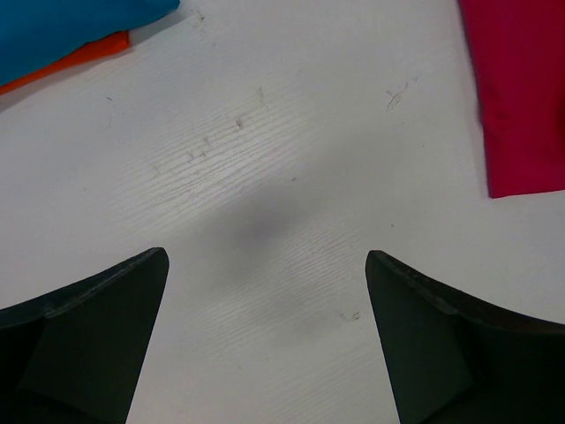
As far as I can tell, the point at (x=346, y=244) is 29 cm from the camera.
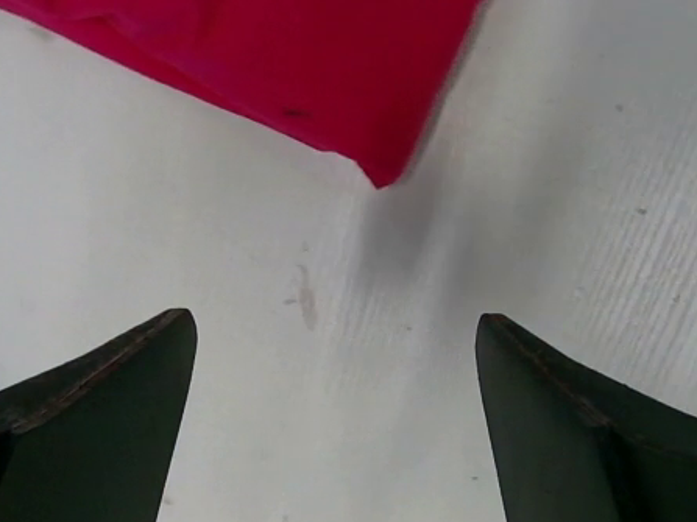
As far as I can tell, the point at (x=375, y=239) is 25 cm from the camera.
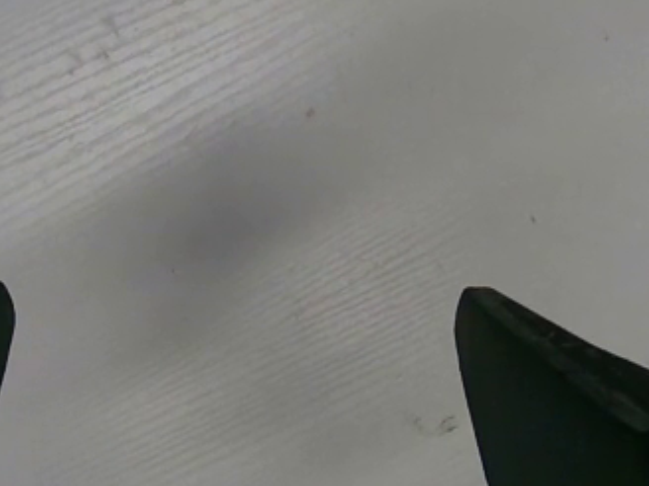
As far as I can tell, the point at (x=604, y=328) is 31 cm from the camera.
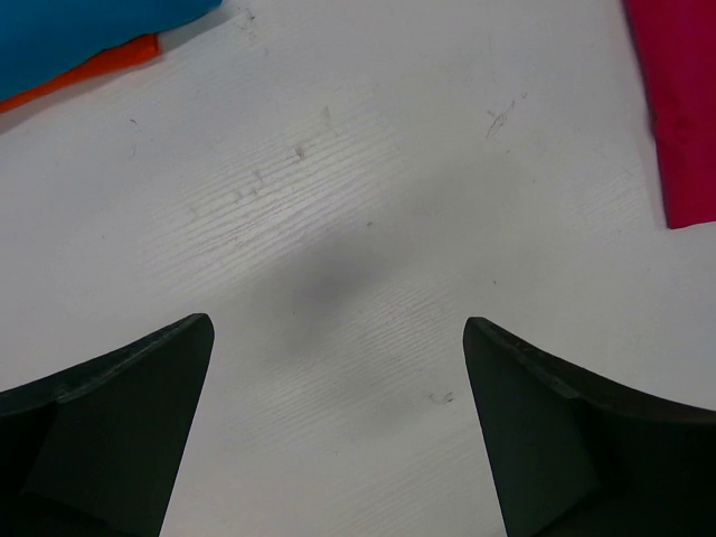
As far as I can tell, the point at (x=133, y=113) is 26 cm from the camera.
